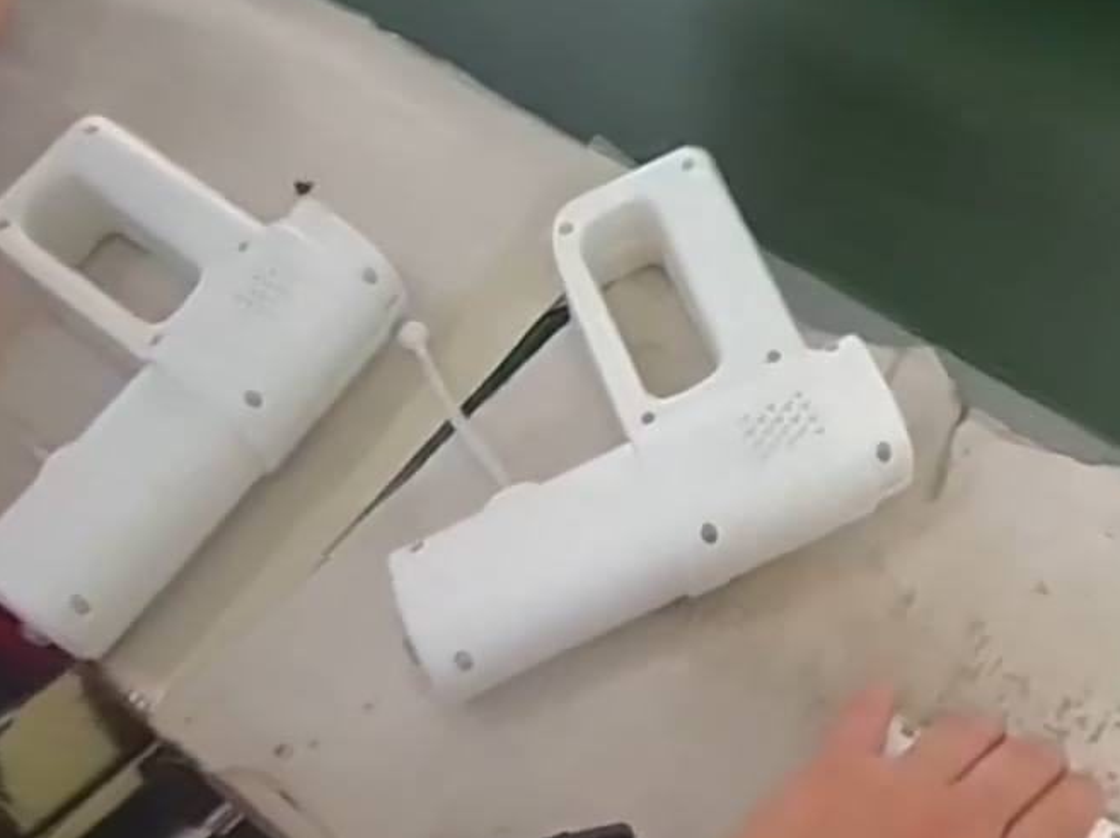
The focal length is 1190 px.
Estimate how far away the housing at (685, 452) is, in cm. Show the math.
Endpoints: (393, 605), (886, 376)
Real span ≈ 23.3 cm
Span in the image = √((886 - 393)² + (605 - 376)²) = 544 px
Depth = focal length · real span / span in the image = 1190 · 23.3 / 544 = 51.0 cm
